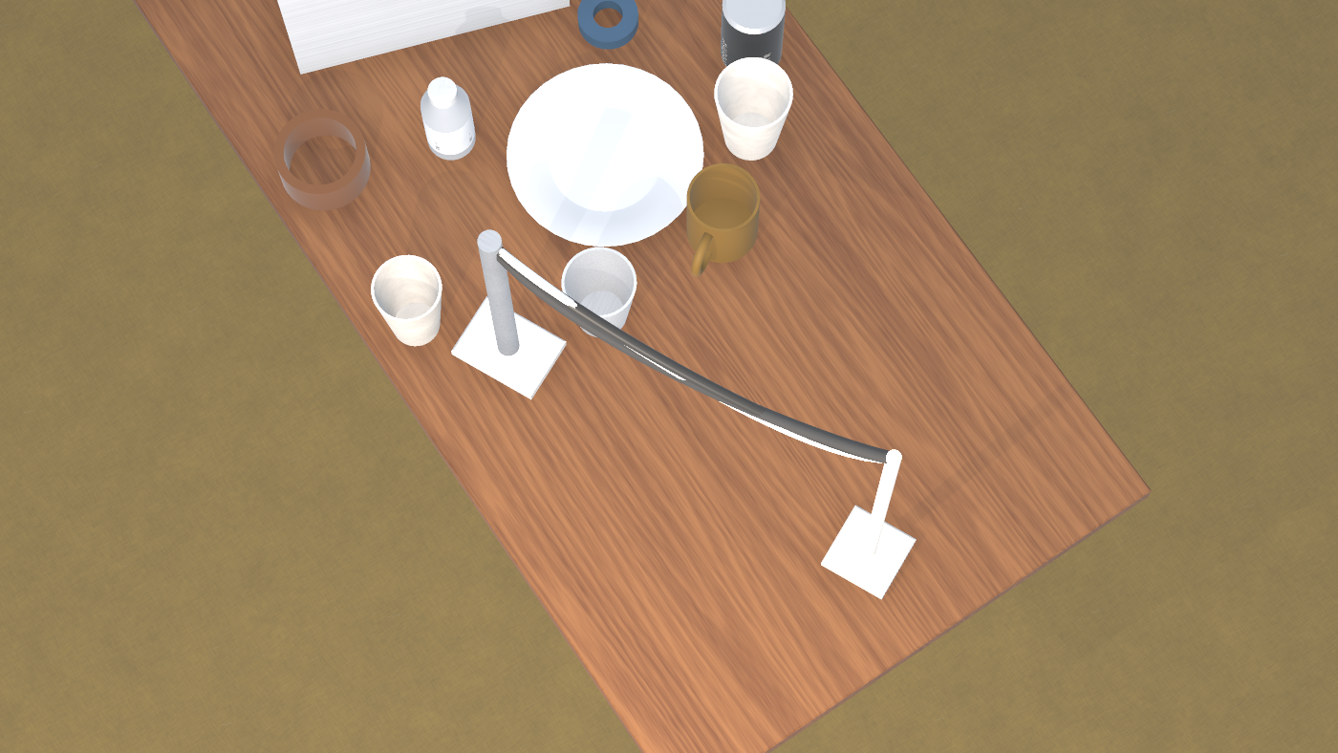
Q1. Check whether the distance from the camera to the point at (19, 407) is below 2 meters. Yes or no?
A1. no

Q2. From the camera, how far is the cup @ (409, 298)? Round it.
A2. about 2.9 meters

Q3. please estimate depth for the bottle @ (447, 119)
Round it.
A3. about 2.9 meters

